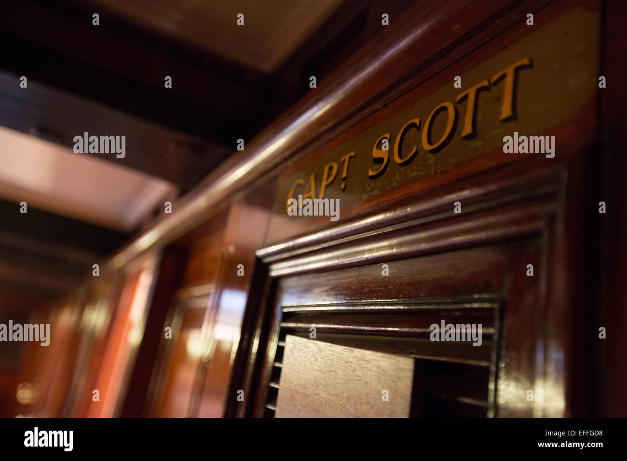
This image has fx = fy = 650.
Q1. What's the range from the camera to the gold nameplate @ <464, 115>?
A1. approximately 77.1 centimeters

